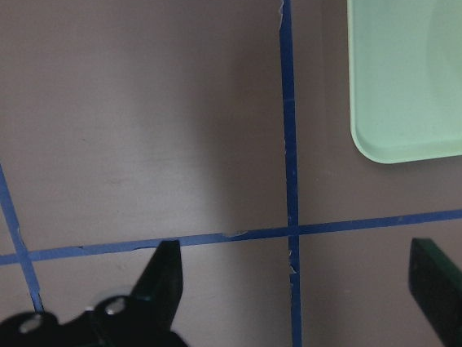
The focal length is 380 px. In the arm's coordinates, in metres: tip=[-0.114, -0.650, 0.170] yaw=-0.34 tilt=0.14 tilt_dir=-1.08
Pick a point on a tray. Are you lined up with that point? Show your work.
Tray: pixel (432, 96)
Spot straight below the gripper: (264, 143)
Offset right in the picture ≈ 0.143 m
Offset up in the picture ≈ 0.035 m
Picture right, in the arm's axes = (cos(yaw), sin(yaw)) = (cos(-0.34), sin(-0.34)) = (0.943, -0.333)
Picture up, in the arm's axes = (-sin(yaw), cos(yaw)) = (0.333, 0.943)
Move = offset right × picture right + offset up × picture up = 0.143 × (0.943, -0.333) + 0.035 × (0.333, 0.943) = (0.147, -0.015) m
New position = tip + move = (-0.114, -0.650) + (0.147, -0.015) = (0.033, -0.665) m
Distance to move = √(0.147² + (-0.015)²) = 0.148 m
Lined up (within 0.02 m)? 0.148 ≥ 0.02, so no
